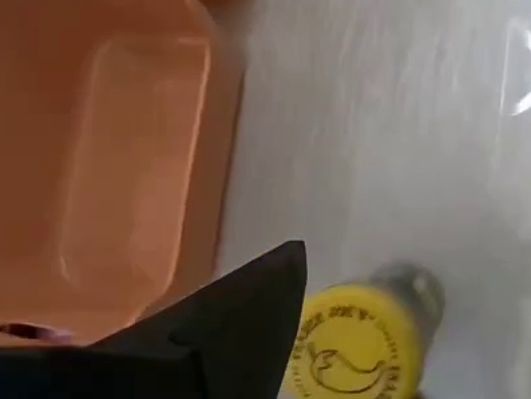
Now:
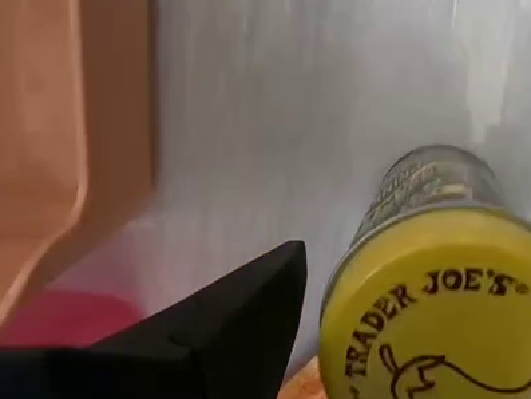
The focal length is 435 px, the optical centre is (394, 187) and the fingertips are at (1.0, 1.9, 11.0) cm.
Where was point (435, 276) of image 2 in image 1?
[334, 309]
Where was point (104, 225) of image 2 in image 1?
[177, 300]
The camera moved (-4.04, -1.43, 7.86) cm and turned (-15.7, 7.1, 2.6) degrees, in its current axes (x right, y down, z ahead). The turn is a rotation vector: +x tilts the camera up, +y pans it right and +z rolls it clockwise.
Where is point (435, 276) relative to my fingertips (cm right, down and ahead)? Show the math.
Same point in image 1: (334, 309)
Lens distortion: small
Without the rotation = (334, 309) rotated by (15.7, -7.1, -2.6) degrees = (284, 192)
Shift in x = 284 - 435 = -151 px
Pixels from centre = 284 - 394 = -110 px
Depth = (focal length * move right - pixels from centre * move ahead) / shift = (435 * (-4.04) - (-110) * 7.86) / (-151) = (-1757.4 - (-864.6)) / (-151) = -892.8 / (-151) = 5.9 cm
Right of the camera = (x - centre x) * depth / focal length = (435 - 394) * 5.9 / 435 = 0.6 cm
Down from the camera = (y - centre y) * depth / focal length = (276 - 187) * 5.9 / 435 = 1.2 cm
From the fingertips = (right, down, depth) - fingertips = (0.6, 1.2, 5.9) - (1.0, 1.9, 11.0) = (-0.4, -0.7, -5.1) cm
Would the fingertips close on that exact spot? no
